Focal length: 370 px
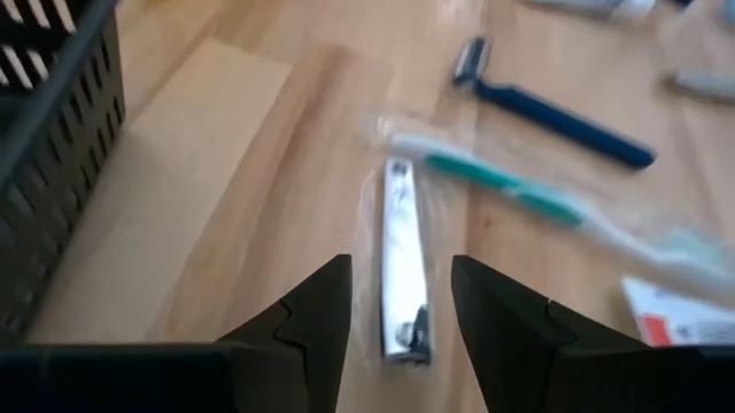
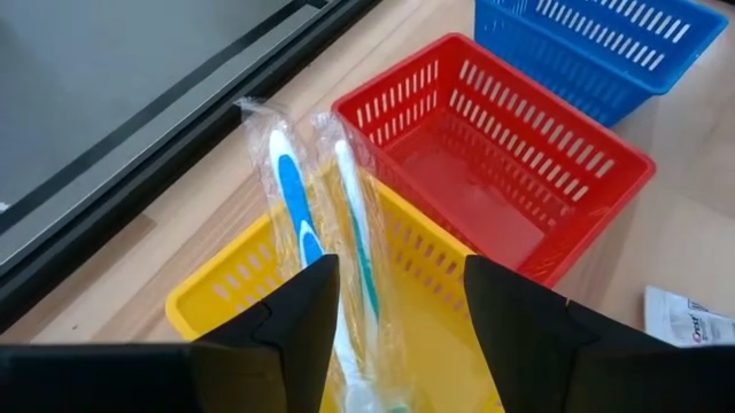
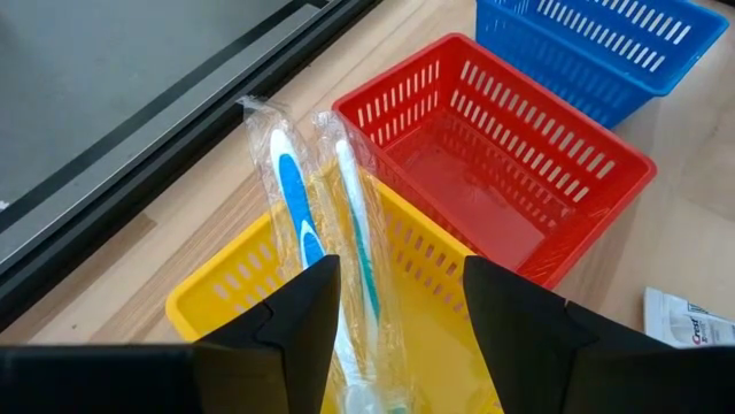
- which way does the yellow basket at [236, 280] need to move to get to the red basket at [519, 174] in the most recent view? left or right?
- right
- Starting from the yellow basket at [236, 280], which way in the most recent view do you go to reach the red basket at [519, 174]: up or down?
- up
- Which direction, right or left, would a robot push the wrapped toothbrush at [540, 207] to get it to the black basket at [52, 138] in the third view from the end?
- left
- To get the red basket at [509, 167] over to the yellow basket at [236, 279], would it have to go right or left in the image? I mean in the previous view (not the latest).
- left
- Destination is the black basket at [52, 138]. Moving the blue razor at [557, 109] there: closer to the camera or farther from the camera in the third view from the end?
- closer
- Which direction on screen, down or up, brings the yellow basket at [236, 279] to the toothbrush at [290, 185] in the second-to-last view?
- up
